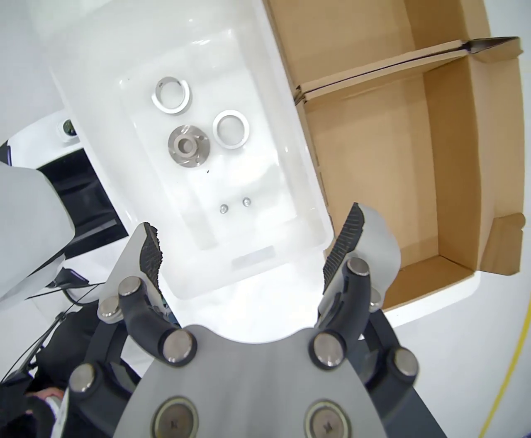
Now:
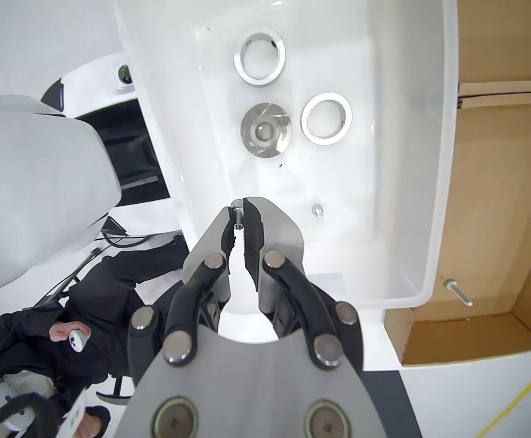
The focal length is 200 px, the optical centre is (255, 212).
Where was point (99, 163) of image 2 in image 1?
[50, 203]
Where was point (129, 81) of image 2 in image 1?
[74, 133]
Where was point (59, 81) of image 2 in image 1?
[5, 143]
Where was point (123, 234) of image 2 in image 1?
[86, 285]
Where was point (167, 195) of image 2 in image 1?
[125, 233]
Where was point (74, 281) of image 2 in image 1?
[39, 349]
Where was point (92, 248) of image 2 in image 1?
[56, 314]
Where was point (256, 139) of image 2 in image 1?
[181, 153]
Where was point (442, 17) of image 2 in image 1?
[264, 46]
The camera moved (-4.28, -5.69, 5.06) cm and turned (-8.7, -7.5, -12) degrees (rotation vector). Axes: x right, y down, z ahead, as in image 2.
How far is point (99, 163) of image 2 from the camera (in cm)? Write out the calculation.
Same point in image 1: (50, 203)
Lens distortion: too large to triangulate
Depth ~ 30.0 cm
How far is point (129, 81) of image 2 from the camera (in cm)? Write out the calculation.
Same point in image 1: (74, 133)
Lens distortion: small
Without the rotation = (74, 133) rotated by (8.7, 7.5, 12) degrees = (126, 72)
Shift in y = 72 - 81 = -9 px, too small to triangulate
Depth ~ 51.6 cm
